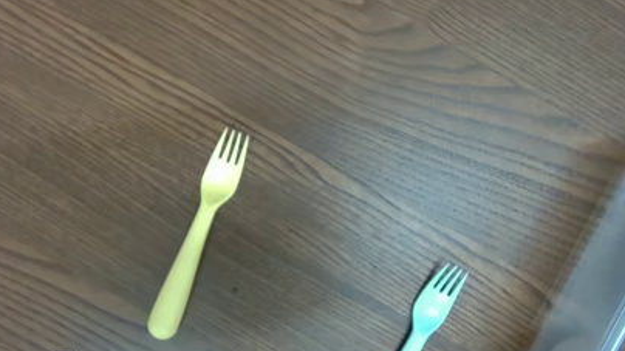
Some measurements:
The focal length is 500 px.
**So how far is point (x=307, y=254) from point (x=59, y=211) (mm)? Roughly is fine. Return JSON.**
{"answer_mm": 183}

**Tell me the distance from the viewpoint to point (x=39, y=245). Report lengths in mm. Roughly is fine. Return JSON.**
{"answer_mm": 370}

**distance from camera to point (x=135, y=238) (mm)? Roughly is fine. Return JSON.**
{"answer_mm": 370}

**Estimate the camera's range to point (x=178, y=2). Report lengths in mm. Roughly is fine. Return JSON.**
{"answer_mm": 377}

